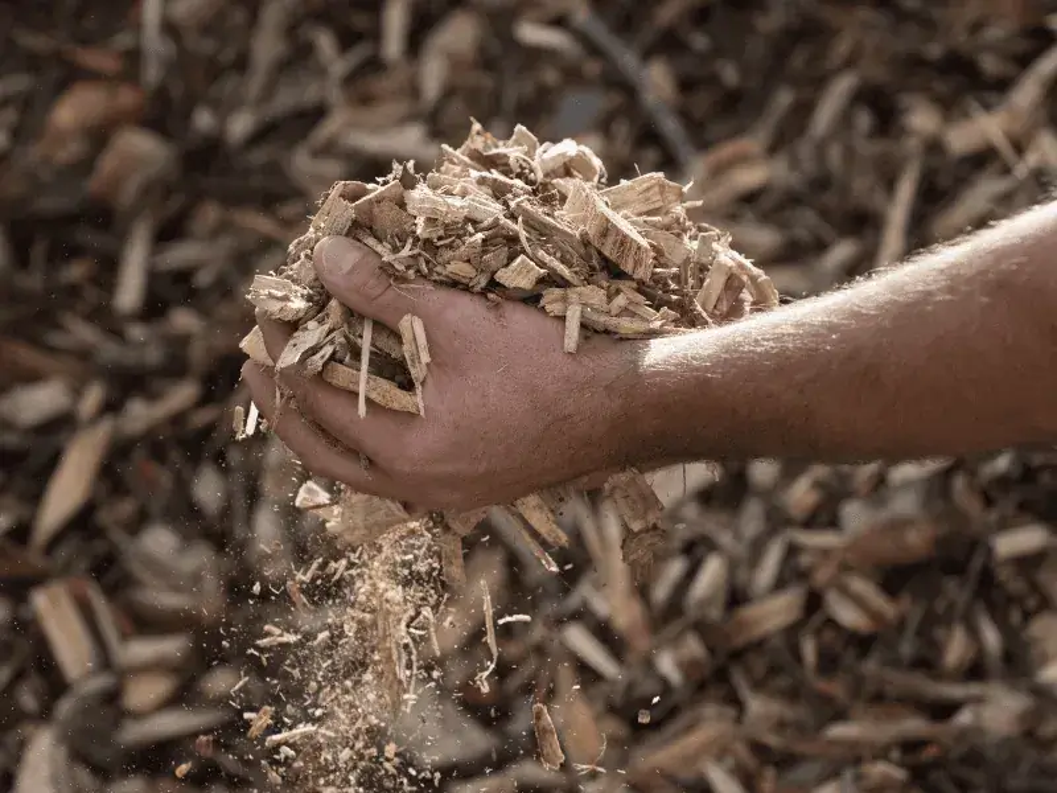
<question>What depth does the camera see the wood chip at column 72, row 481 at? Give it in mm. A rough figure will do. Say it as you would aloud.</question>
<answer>one thousand fifty-nine millimetres</answer>
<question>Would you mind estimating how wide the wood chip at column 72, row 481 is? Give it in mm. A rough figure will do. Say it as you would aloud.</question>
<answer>twenty-five millimetres</answer>
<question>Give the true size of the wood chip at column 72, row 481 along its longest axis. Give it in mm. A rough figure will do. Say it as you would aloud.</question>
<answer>ninety millimetres</answer>
